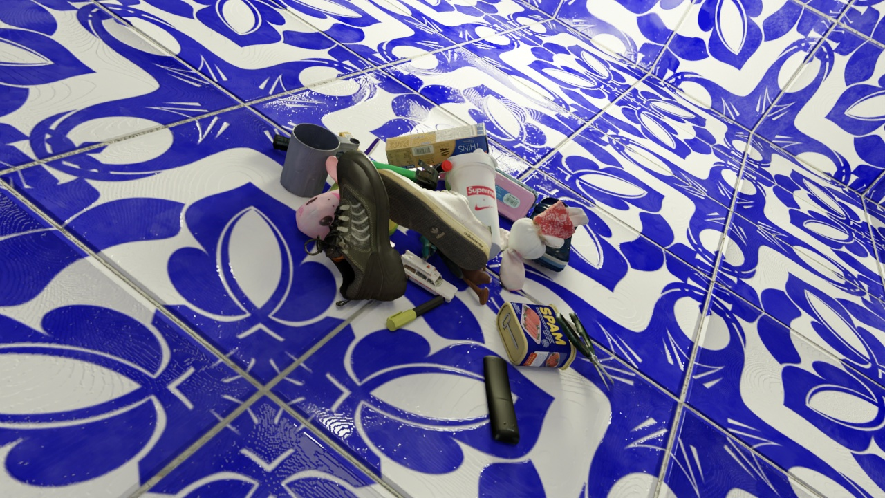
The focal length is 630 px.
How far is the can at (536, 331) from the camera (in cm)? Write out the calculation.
Edge pixels: (505, 348), (576, 348)
Physical size across the line of sight: about 11.6 cm
Apparent size = 576 - 505 = 71 px
Depth = focal length * physical size / apparent size = 630 * 11.6 / 71 = 102.9 cm
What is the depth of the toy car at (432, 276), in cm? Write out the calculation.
Edge pixels: (401, 256), (456, 292)
Physical size across the line of sight: about 10.9 cm
Apparent size = sqrt((456 - 401)^2 + (292 - 256)^2) = 66 px
Depth = focal length * physical size / apparent size = 630 * 10.9 / 66 = 104.0 cm
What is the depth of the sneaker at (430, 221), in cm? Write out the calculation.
Edge pixels: (378, 172), (490, 250)
Physical size across the line of sight: about 22.9 cm
Apparent size = sqrt((490 - 378)^2 + (250 - 172)^2) = 136 px
Depth = focal length * physical size / apparent size = 630 * 22.9 / 136 = 106.1 cm
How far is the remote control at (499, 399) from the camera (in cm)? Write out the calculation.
Edge pixels: (491, 355), (507, 443)
Physical size across the line of sight: about 13.0 cm
Apparent size = sqrt((507 - 491)^2 + (443 - 355)^2) = 89 px
Depth = focal length * physical size / apparent size = 630 * 13.0 / 89 = 92.0 cm
